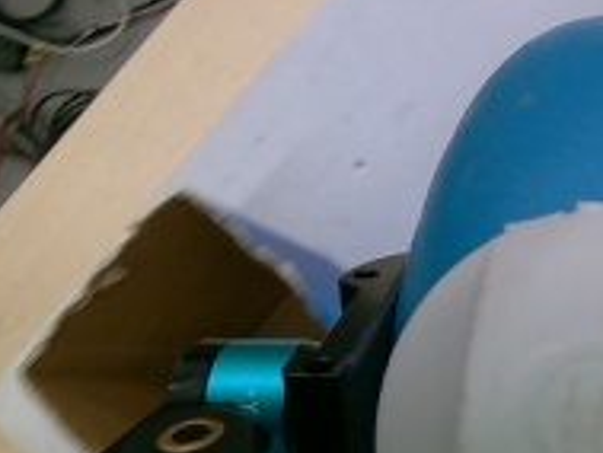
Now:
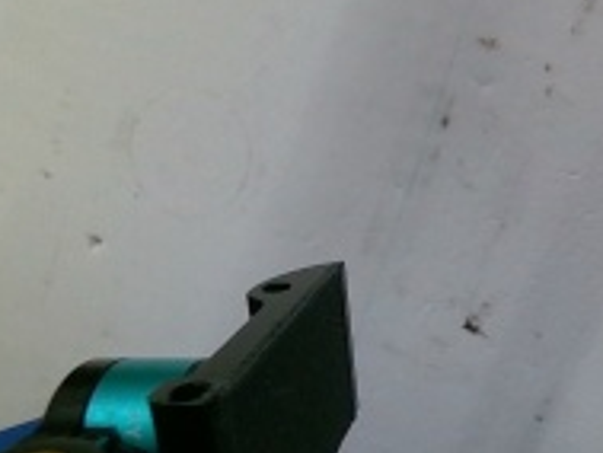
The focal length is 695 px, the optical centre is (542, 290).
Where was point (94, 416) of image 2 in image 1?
on the gripper
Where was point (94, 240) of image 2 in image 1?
[358, 164]
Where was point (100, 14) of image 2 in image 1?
[416, 43]
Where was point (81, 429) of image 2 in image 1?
on the gripper
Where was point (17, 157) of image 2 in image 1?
[332, 103]
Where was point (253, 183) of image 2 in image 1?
hidden
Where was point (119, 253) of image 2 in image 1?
[371, 176]
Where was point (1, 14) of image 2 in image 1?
[358, 24]
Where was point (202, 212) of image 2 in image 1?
[433, 168]
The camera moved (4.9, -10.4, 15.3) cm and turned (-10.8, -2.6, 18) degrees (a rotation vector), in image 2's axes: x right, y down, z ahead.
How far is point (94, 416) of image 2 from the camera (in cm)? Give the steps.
Match in image 1: it moves with the camera, so can't triangulate
Depth by eye: about 7.6 cm
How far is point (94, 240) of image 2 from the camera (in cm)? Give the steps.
Match in image 1: (358, 164)
Lens distortion: small
Corrected for the turn = (358, 164) rotated by (10.8, 2.6, -18) degrees = (332, 89)
Parallax in x = 332 - 94 = 238 px
Pixels from centre = 332 - 542 = -210 px
Depth = (focal length * move right - pixels from centre * move ahead) / parallax = (695 * 4.9 - (-210) * 15.3) / 238 = (3405.5 - (-3213)) / 238 = 6618.5 / 238 = 27.8 cm
